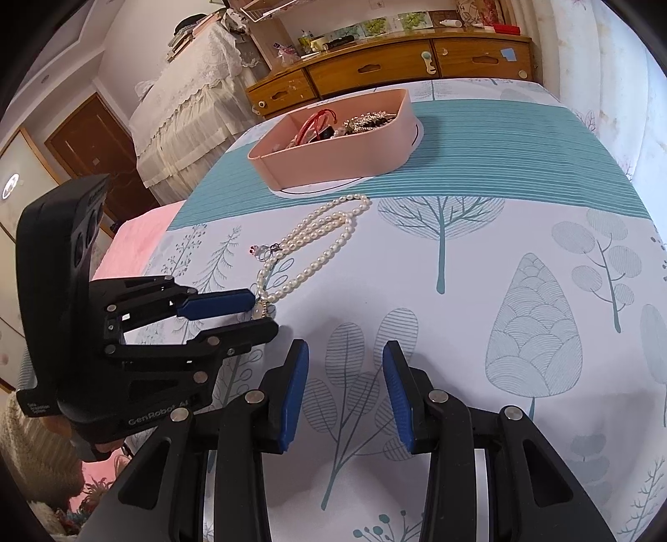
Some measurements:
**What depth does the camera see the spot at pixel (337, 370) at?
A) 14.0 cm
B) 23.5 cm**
A

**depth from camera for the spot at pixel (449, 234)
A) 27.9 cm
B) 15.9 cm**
B

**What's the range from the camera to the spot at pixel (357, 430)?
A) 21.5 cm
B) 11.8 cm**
B

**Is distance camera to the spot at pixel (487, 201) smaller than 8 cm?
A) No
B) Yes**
A

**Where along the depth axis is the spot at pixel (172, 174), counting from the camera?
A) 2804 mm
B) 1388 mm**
B

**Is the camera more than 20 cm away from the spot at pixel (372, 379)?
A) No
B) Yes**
A

